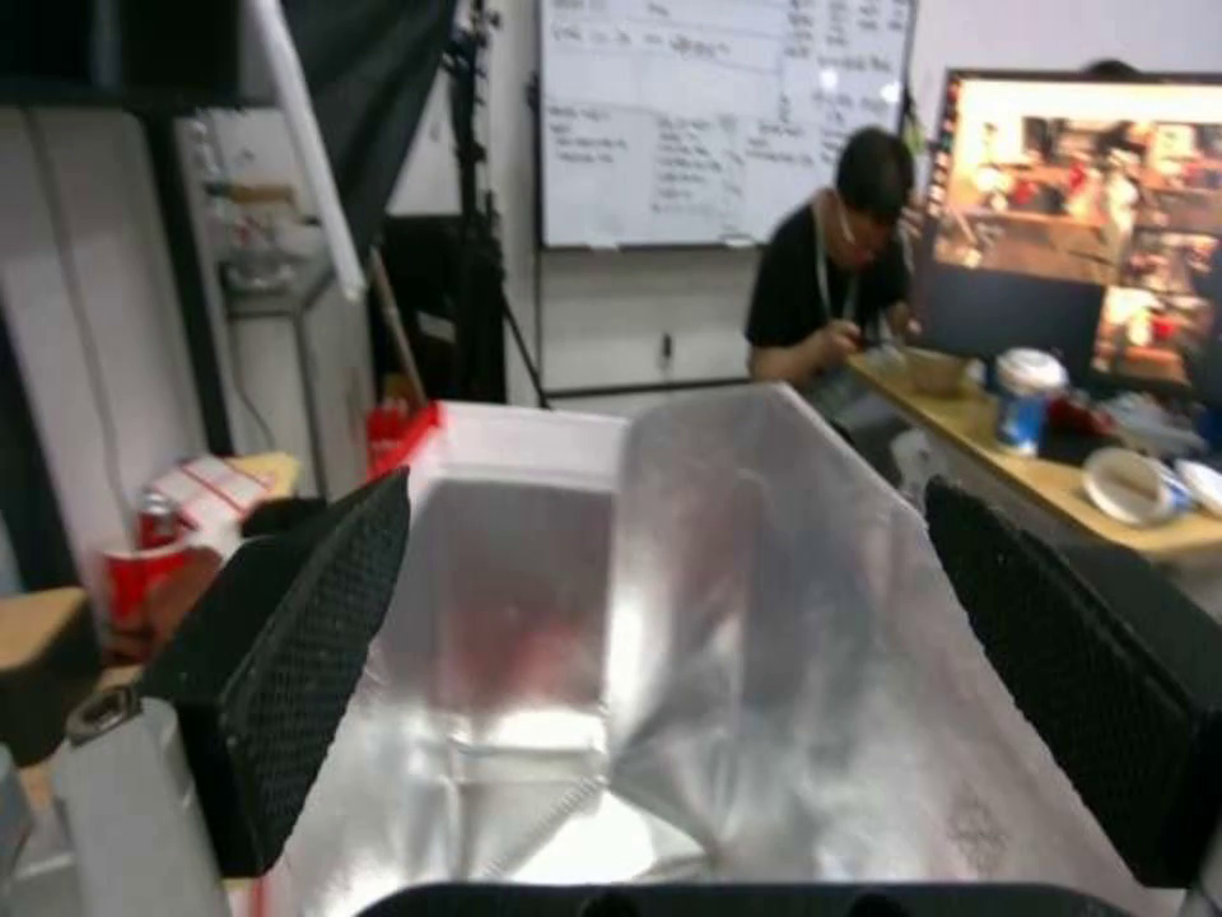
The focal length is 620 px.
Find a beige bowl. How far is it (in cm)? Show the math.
Pixel: (936, 371)
Endpoints: (909, 368), (961, 379)
Size in pixels = sqrt((961 - 909)^2 + (379 - 368)^2) = 53 px
Real size ≈ 14.1 cm
Distance = focal length * real size / size in pixels = 620 * 14.1 / 53 = 164.9 cm
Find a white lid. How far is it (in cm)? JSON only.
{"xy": [1025, 371], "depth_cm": 144.2}
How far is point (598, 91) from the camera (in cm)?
229.0
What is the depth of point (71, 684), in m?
0.567
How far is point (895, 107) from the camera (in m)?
2.635
